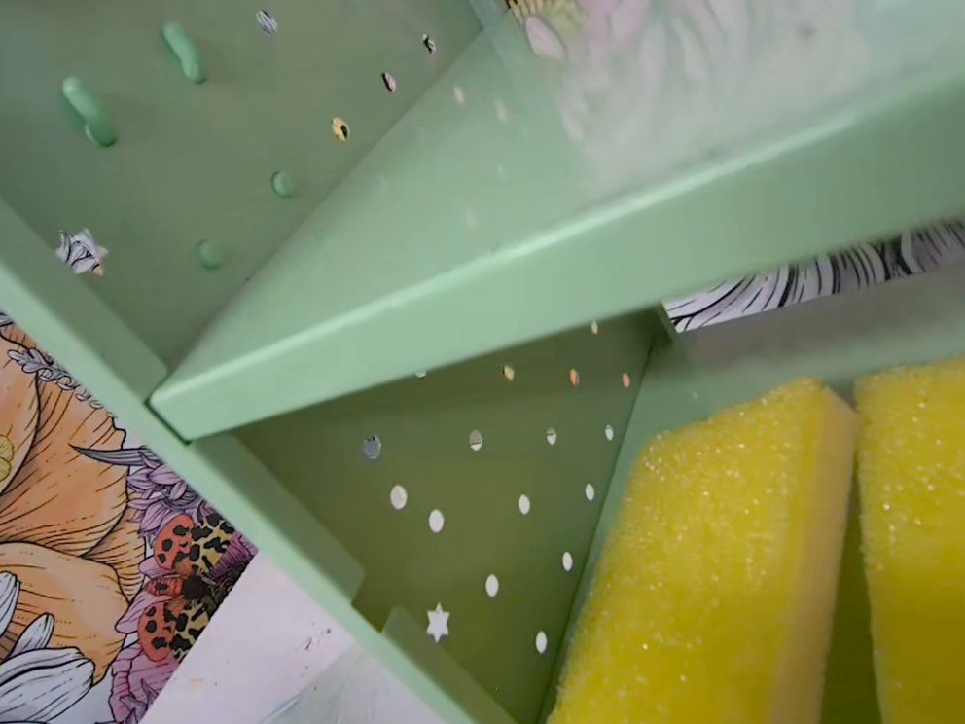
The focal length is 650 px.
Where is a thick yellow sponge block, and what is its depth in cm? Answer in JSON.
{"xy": [694, 667], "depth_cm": 15.5}
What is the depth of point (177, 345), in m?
0.139
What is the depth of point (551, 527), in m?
0.229
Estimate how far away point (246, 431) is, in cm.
14.5
